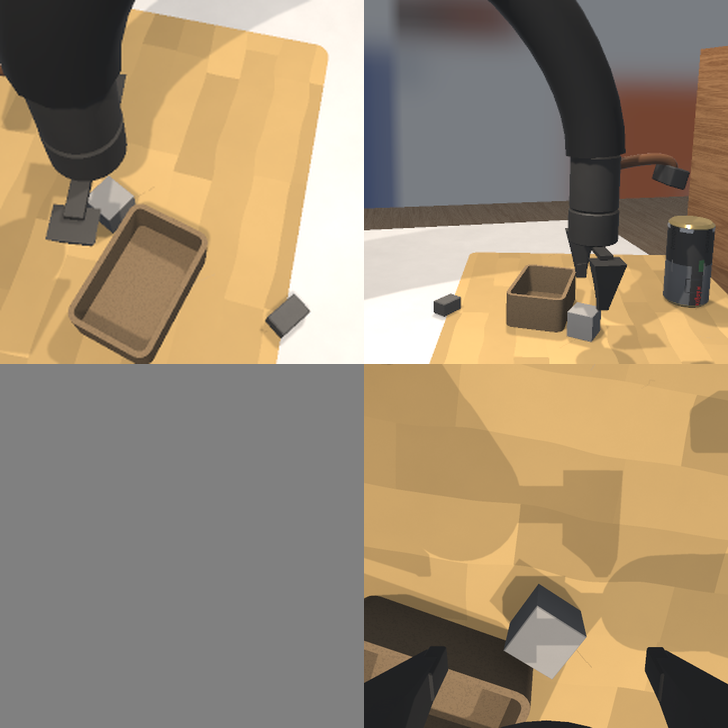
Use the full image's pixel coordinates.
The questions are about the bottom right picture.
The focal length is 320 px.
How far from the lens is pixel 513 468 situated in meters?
0.18

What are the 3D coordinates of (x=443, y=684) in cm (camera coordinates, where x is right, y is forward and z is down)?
(-6.9, 21.7, 9.4)

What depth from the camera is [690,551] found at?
196 millimetres

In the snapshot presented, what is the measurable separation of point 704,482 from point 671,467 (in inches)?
0.86

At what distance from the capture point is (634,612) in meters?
0.21

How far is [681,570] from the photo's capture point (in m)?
0.20

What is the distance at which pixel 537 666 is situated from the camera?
0.18m

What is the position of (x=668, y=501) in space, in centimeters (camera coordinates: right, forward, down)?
(7.3, 18.8, -2.7)

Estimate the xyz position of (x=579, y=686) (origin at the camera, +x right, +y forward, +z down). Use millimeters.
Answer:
(23, 221, 97)

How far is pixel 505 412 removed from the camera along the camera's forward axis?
6.94 inches

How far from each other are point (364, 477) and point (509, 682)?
0.14 meters

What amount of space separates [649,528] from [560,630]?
81 mm

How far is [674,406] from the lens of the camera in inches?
6.89

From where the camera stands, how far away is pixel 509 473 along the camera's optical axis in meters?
0.18

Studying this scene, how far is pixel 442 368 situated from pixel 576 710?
231mm

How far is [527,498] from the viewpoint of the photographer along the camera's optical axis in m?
0.19
